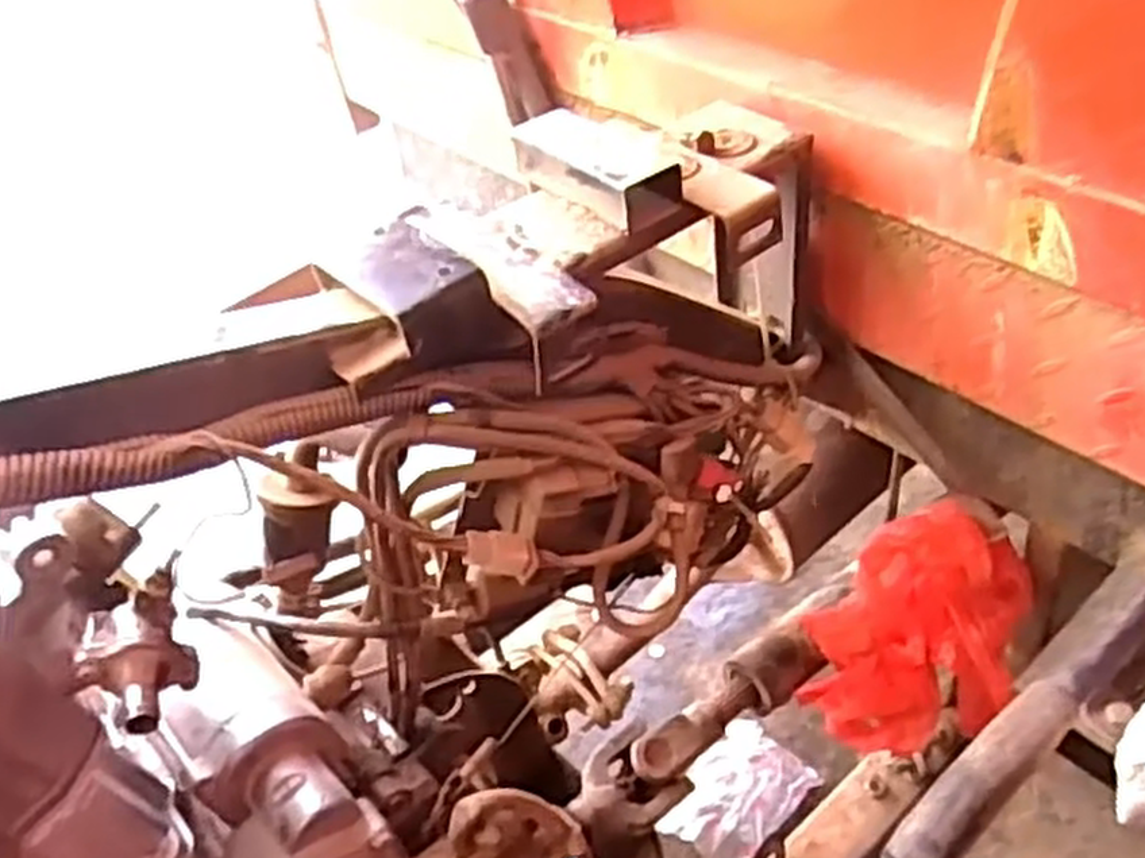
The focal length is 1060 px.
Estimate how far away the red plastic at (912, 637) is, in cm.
70.8
